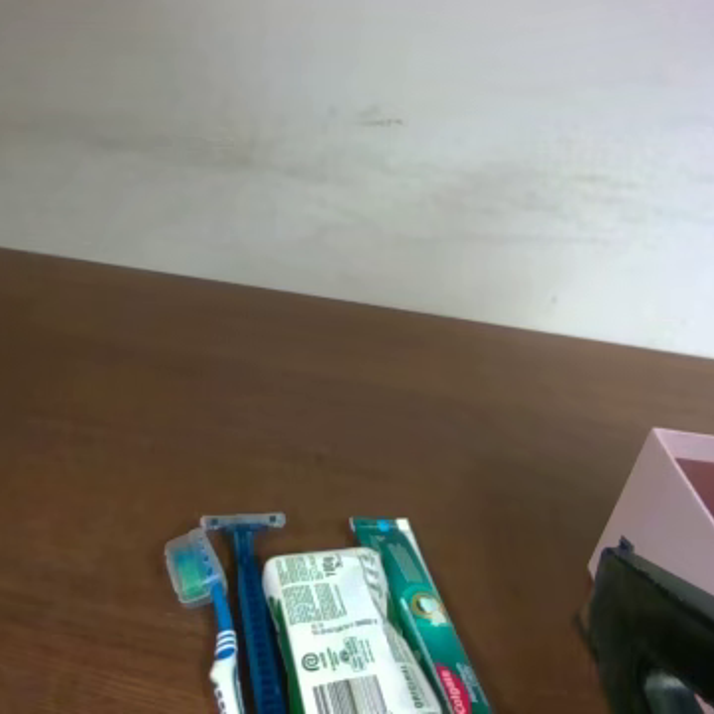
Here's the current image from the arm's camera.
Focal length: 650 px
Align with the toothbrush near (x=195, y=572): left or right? left
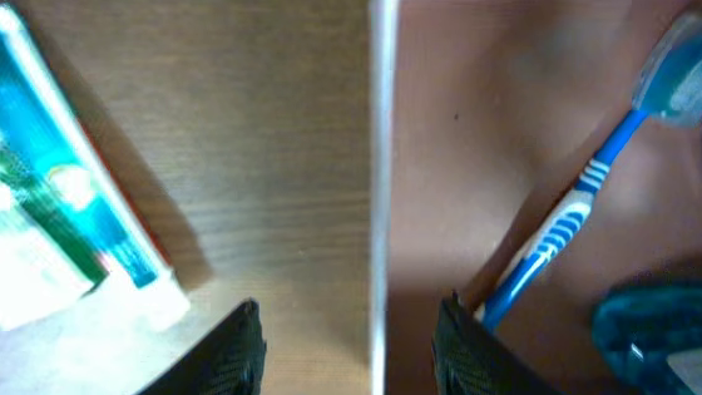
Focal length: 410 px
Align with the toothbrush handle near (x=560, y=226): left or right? right
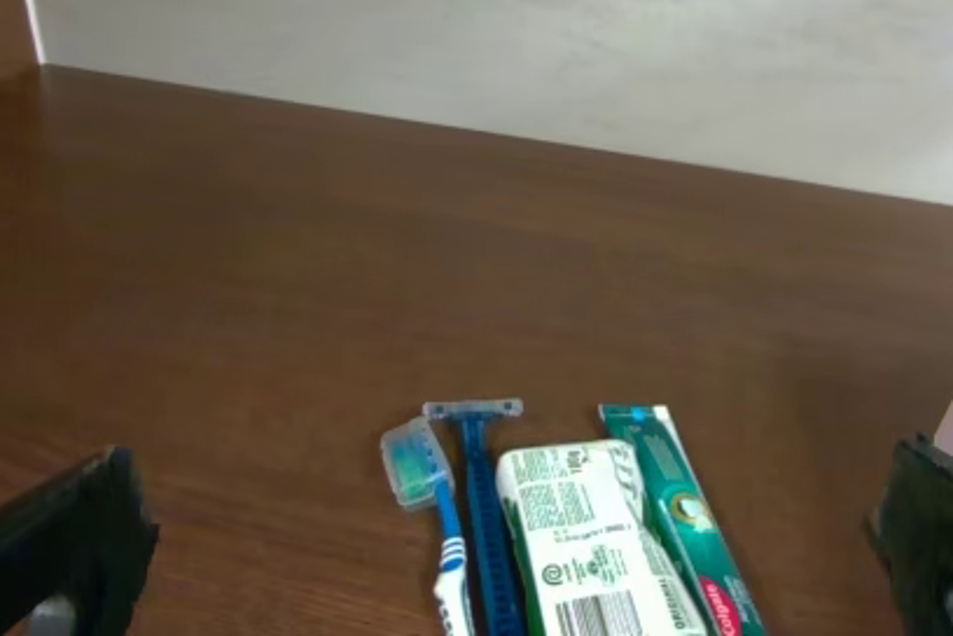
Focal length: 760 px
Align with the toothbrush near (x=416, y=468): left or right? left
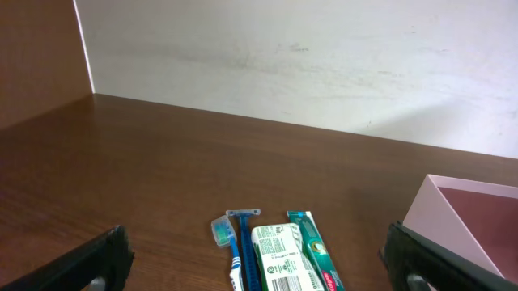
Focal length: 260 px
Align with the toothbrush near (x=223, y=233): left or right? left
